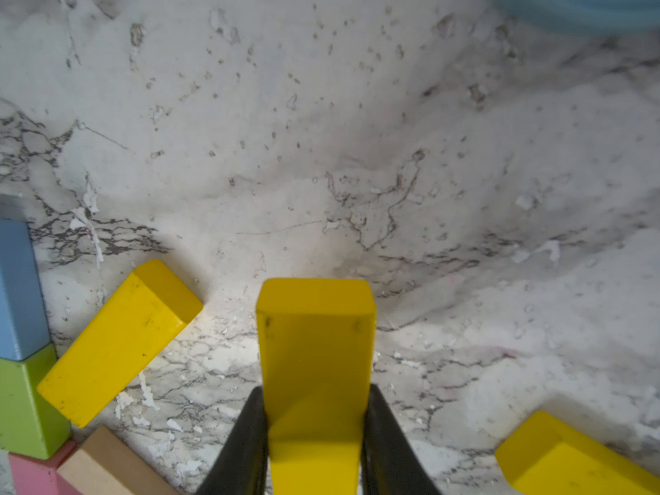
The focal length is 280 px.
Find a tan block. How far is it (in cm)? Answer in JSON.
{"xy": [103, 470], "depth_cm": 14.8}
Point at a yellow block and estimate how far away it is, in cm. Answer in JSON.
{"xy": [153, 306], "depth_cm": 11.2}
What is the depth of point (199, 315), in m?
0.129
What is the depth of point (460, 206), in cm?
10.0
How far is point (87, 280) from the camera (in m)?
0.132
